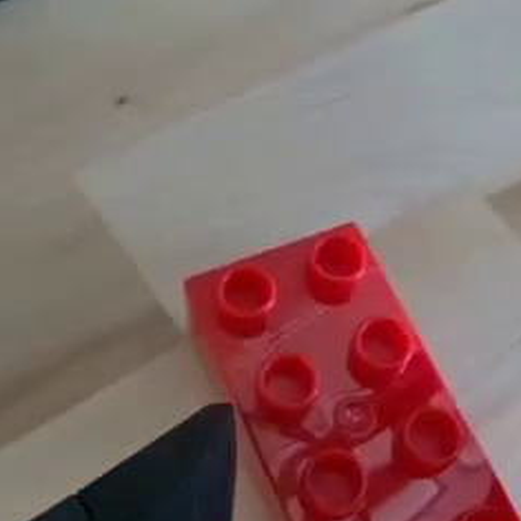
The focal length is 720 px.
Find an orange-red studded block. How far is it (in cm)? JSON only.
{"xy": [400, 517], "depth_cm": 10.2}
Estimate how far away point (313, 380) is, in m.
0.107
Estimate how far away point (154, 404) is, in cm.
12.5
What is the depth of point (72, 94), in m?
0.151
